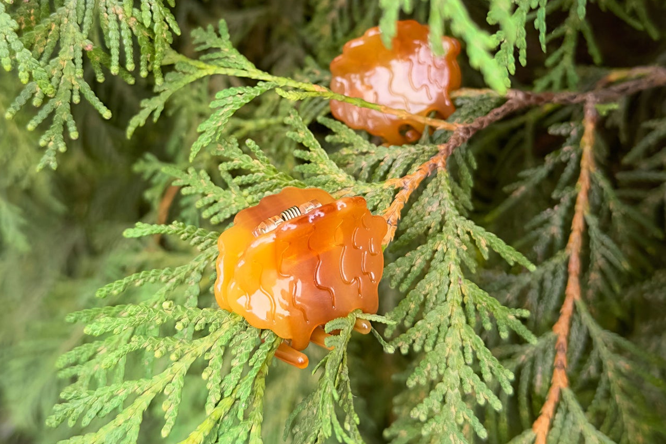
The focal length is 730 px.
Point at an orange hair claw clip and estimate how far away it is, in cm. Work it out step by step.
Pixel: (301, 265)
Opposite edges: (219, 304), (386, 225)
Span in the image = √((386 − 219)² + (304 − 225)²) = 185 px
Real span ≈ 3.9 cm
Distance from the camera = focal length × real span / span in the image = 730 × 3.9 / 185 = 15.4 cm
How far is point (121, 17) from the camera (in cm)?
17.7
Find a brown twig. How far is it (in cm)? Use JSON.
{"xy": [571, 295], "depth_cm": 19.6}
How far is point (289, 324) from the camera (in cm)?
15.2
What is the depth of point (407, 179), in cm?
18.0
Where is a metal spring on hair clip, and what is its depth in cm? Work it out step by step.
Pixel: (285, 217)
Opposite edges: (254, 232), (319, 201)
Span in the image = √((319 − 254)² + (232 − 201)²) = 72 px
Real span ≈ 1.5 cm
Distance from the camera = focal length × real span / span in the image = 730 × 1.5 / 72 = 15.2 cm
